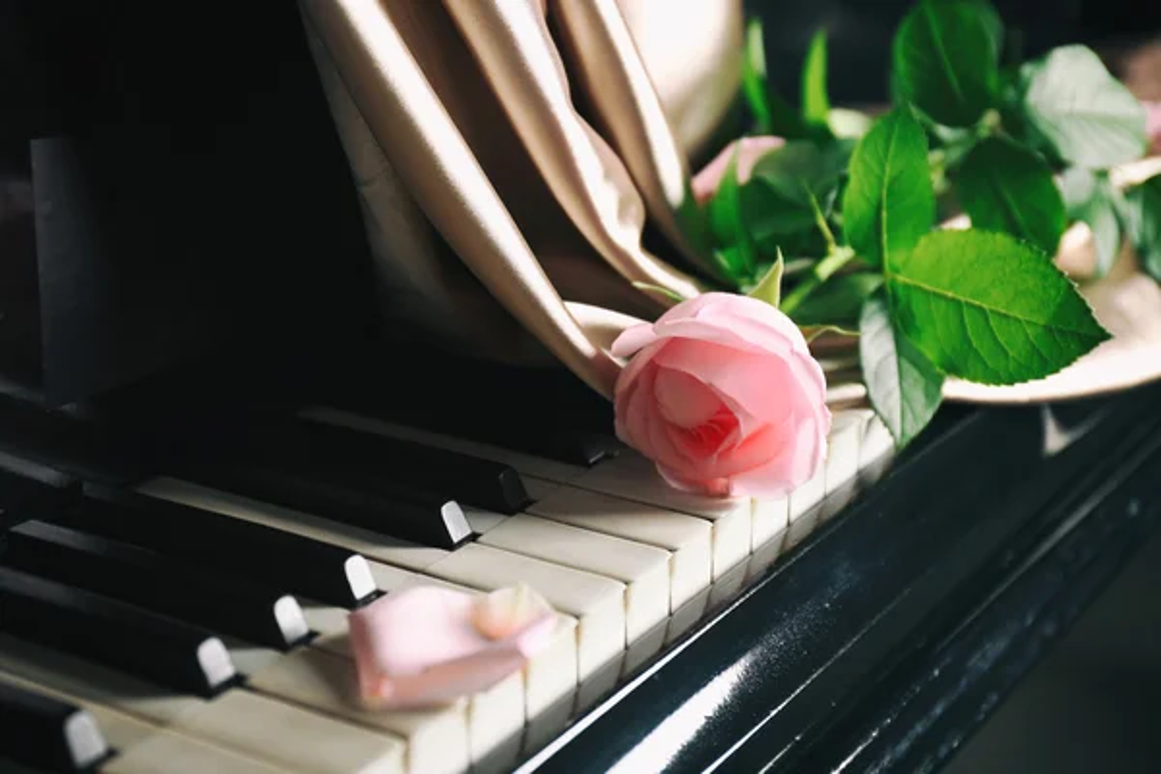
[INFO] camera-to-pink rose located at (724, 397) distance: 52.4cm
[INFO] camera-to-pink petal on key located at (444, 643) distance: 45.8cm
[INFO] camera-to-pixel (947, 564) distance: 60.5cm
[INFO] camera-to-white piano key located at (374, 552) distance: 51.6cm
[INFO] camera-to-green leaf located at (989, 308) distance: 57.2cm
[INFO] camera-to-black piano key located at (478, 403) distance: 60.9cm
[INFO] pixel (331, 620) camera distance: 48.5cm
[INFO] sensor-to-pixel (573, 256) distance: 62.3cm
